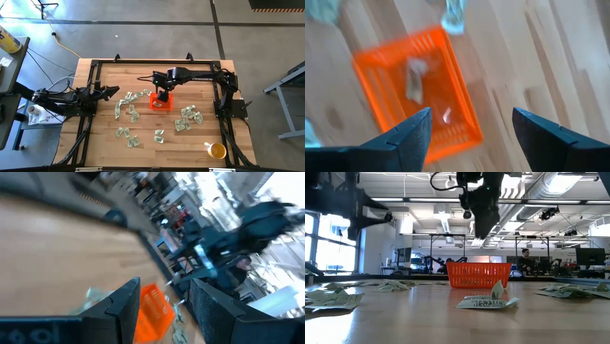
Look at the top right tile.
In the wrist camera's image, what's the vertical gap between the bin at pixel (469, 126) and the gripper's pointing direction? 7.9 centimeters down
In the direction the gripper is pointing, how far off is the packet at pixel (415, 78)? approx. 12.0 centimeters
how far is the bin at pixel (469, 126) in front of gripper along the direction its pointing approx. 9.7 centimeters
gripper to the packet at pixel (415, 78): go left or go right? left
